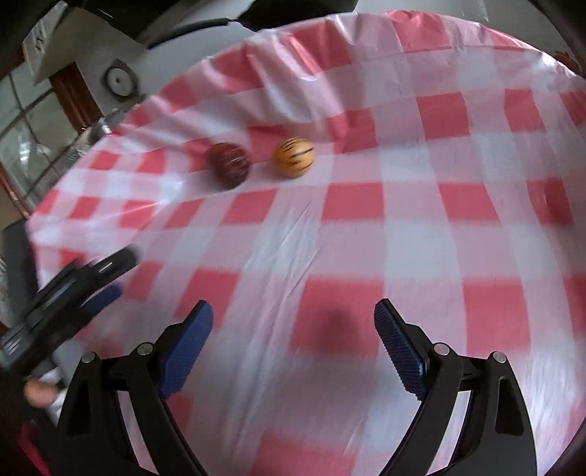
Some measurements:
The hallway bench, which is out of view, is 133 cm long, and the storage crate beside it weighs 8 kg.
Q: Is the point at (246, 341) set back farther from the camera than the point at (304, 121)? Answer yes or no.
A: No.
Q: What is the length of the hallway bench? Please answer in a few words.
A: 133 cm
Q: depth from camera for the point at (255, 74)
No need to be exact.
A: The depth is 0.20 meters.
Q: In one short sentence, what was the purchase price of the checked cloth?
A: The photo does not show what the cloth cost.
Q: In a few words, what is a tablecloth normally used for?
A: Covering and protecting a table
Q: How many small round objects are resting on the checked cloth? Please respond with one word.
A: Two
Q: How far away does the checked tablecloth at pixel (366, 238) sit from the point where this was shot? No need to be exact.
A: Approximately 0.17 meters.
